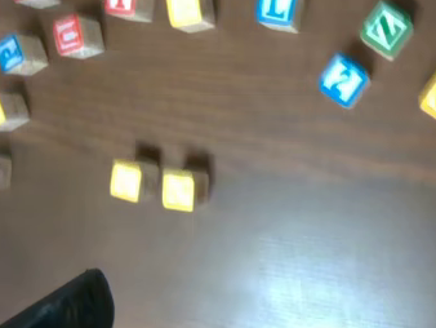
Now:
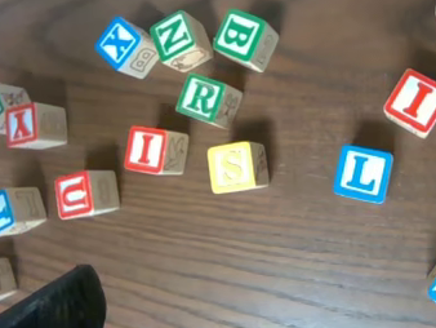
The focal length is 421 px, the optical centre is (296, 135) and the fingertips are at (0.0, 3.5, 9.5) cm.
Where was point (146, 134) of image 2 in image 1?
out of view
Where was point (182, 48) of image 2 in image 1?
out of view
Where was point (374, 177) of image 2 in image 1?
[284, 8]
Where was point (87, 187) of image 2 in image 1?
[78, 29]
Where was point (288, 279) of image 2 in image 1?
[230, 95]
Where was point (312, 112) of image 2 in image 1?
out of view
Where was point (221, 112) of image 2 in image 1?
out of view
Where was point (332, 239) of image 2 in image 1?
[261, 63]
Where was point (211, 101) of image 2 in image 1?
out of view
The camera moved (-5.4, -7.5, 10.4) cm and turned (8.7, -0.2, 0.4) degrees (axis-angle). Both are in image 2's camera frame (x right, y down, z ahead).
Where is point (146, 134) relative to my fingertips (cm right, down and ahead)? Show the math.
Same point in image 1: out of view, so can't triangulate
Estimated depth ≈ 28.8 cm
Right of the camera = (x - centre x) × depth / focal length = (146 - 296) × 28.8 / 421 = -10.3 cm
Down from the camera = (y - centre y) × depth / focal length = (134 - 135) × 28.8 / 421 = -0.1 cm
Offset = (right, down, depth) - fingertips = (-10.3, -0.1, 28.8) - (0.0, 3.5, 9.5) = (-10.3, -3.6, 19.3) cm
Would closing now pinch that exact spot? no
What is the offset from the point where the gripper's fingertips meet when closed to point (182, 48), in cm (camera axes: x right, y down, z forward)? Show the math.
Same point in image 1: out of view, so can't triangulate
Estimated depth ≈ 28.7 cm
Right of the camera = (x - centre x) × depth / focal length = (182 - 296) × 28.7 / 421 = -7.8 cm
Down from the camera = (y - centre y) × depth / focal length = (48 - 135) × 28.7 / 421 = -5.9 cm
Offset = (right, down, depth) - fingertips = (-7.8, -5.9, 28.7) - (0.0, 3.5, 9.5) = (-7.8, -9.4, 19.2) cm
Would closing now pinch that exact spot? no
